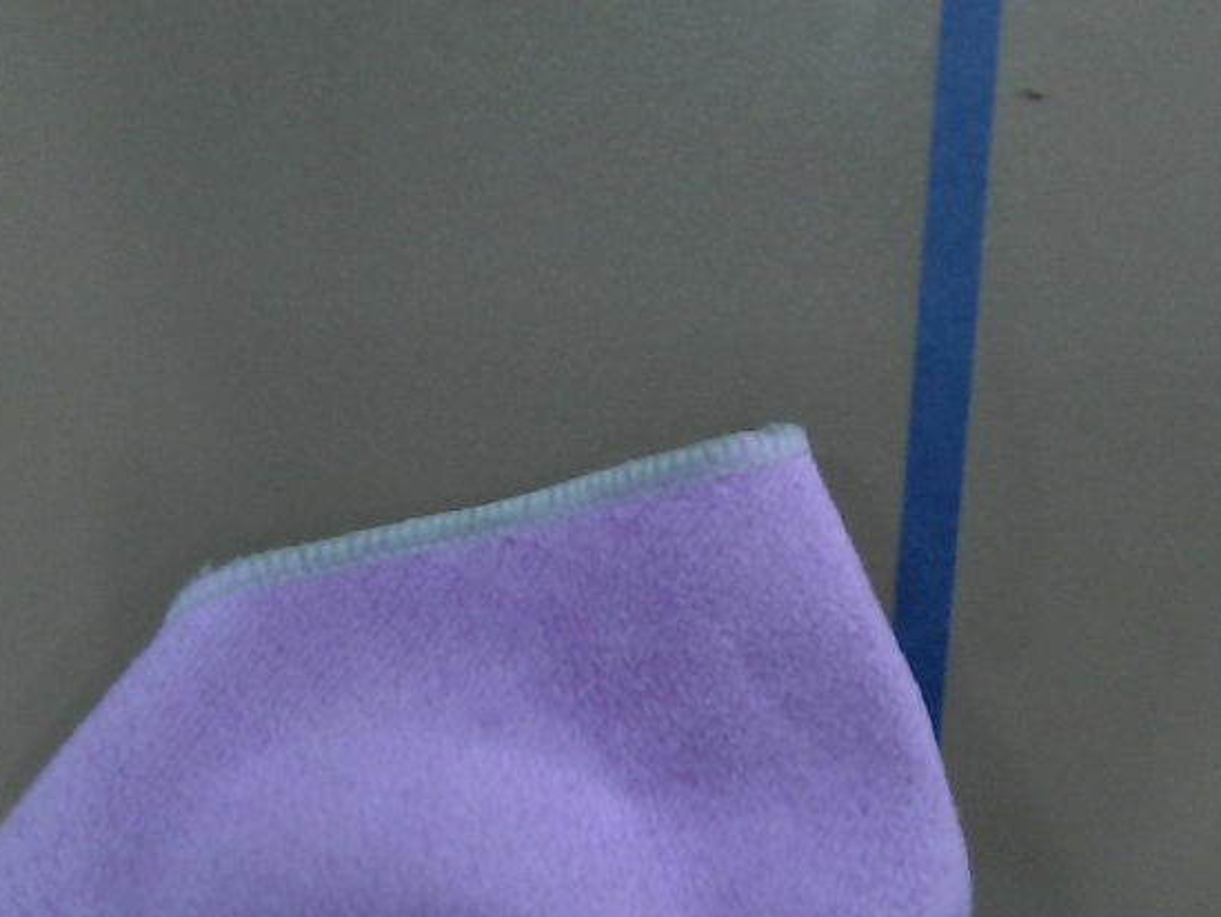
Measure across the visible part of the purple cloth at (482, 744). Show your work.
True span: about 14.3 cm
Edge pixels: (63, 744), (935, 744)
Span in the image = 935 - 63 = 872 px
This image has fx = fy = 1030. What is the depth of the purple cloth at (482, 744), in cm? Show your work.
Depth = focal length * true span / span in the image = 1030 * 14.3 / 872 = 16.9 cm
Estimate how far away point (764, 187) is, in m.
0.174
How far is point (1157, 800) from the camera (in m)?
0.182
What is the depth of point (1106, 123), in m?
0.171
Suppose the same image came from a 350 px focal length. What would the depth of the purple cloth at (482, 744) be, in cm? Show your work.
Depth = focal length * true span / span in the image = 350 * 14.3 / 872 = 5.7 cm
